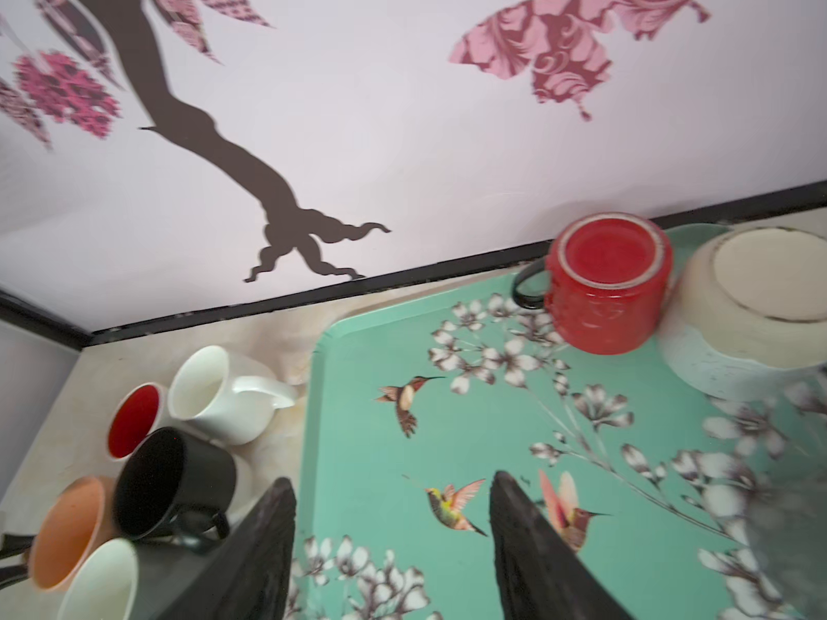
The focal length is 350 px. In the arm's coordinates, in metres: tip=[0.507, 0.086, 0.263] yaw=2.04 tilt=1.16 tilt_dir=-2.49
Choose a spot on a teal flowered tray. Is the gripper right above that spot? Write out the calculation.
Teal flowered tray: pixel (667, 457)
Where the gripper would land: (504, 549)
Offset right in the image ≈ 0.130 m
Offset up in the image ≈ 0.049 m
Image right, in the arm's axes = (cos(yaw), sin(yaw)) = (cos(2.04), sin(2.04)) = (-0.452, 0.892)
Image up, in the arm's axes = (-sin(yaw), cos(yaw)) = (-0.892, -0.452)
Move = offset right × image right + offset up × image up = 0.130 × (-0.452, 0.892) + 0.049 × (-0.892, -0.452) = (-0.102, 0.094) m
Goal = tip + move = (0.507, 0.086) + (-0.102, 0.094) = (0.405, 0.180) m
Distance to move = √((-0.102)² + 0.094²) = 0.139 m
Lined up (within 0.02 m)? 0.139 ≥ 0.02, so no
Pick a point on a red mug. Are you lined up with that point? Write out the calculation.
Red mug: pixel (608, 261)
Where the gripper would land: (504, 549)
Offset right in the image ≈ 0.124 m
Offset up in the image ≈ 0.163 m
Image right, in the arm's axes = (cos(yaw), sin(yaw)) = (cos(2.04), sin(2.04)) = (-0.452, 0.892)
Image up, in the arm's axes = (-sin(yaw), cos(yaw)) = (-0.892, -0.452)
Move = offset right × image right + offset up × image up = 0.124 × (-0.452, 0.892) + 0.163 × (-0.892, -0.452) = (-0.201, 0.037) m
Goal = tip + move = (0.507, 0.086) + (-0.201, 0.037) = (0.306, 0.123) m
Distance to move = √((-0.201)² + 0.037²) = 0.204 m
Lined up (within 0.02 m)? 0.204 ≥ 0.02, so no
